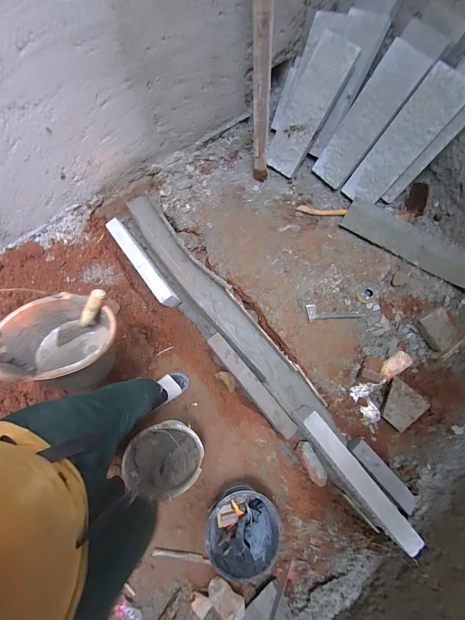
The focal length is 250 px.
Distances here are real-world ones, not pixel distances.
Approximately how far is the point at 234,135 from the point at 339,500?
2.08m

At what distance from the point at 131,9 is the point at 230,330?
1.30 meters

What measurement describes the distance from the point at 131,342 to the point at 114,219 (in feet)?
2.51

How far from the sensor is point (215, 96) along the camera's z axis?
132.5 cm

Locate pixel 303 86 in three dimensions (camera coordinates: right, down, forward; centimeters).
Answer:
(36.5, -114.2, 126.3)

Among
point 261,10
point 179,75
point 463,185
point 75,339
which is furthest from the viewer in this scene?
point 463,185

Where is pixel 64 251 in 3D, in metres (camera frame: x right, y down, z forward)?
(-0.865, -0.300, 1.275)

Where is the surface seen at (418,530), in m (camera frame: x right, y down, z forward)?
(0.726, 0.862, 0.965)

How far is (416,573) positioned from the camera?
2.836 ft

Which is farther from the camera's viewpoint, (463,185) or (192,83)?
(463,185)

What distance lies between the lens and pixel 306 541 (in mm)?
1020

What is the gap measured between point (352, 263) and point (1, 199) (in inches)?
66.99

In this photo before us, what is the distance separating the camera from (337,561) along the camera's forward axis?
1.00 m

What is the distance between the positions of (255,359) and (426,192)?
3.923 ft

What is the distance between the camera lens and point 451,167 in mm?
1366

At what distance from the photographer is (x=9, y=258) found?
1236 mm

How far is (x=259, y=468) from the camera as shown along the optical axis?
3.667 feet

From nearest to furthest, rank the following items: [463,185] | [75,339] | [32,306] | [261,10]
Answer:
[32,306]
[75,339]
[261,10]
[463,185]

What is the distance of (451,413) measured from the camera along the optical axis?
118.0 centimetres

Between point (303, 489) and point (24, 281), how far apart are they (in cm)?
160.2

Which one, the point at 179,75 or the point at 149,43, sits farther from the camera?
the point at 179,75

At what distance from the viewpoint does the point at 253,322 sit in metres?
1.31
